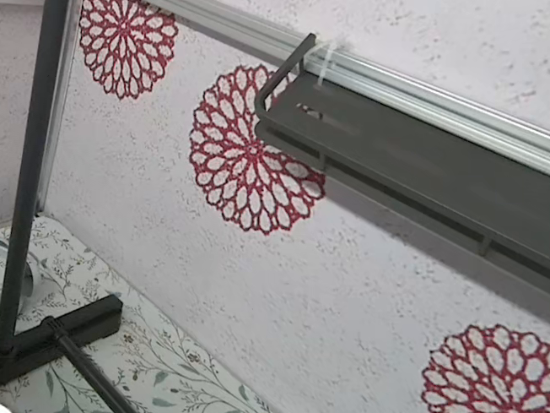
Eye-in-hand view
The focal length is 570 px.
the surface at (34, 313) camera depth ... 74 cm
sensor-to-surface at (224, 127) distance ... 78 cm
depth reading for the surface at (51, 380) ... 66 cm
